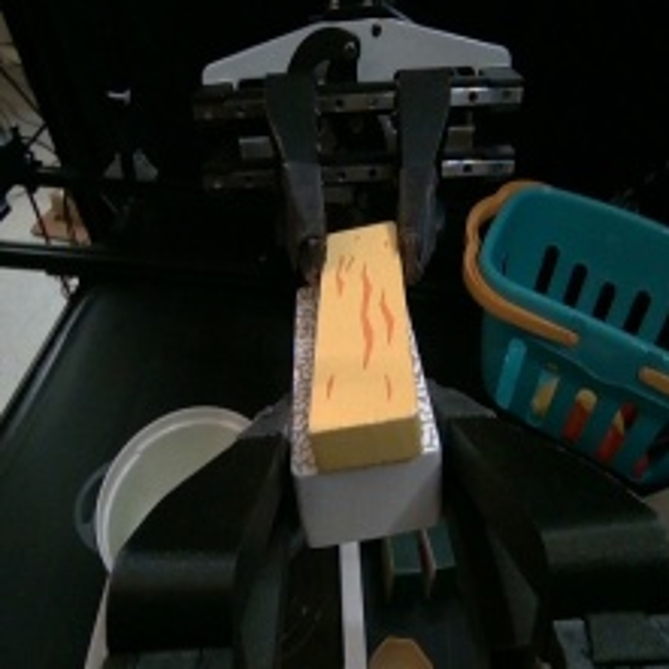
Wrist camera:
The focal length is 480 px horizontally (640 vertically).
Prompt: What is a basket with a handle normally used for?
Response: Holding and carrying things.

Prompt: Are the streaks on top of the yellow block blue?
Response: No, they're orange-red.

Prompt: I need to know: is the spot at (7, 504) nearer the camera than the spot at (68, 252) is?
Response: yep

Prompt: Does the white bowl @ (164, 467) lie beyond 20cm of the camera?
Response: yep

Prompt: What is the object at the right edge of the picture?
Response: It is a teal plastic basket with slots in its sides.

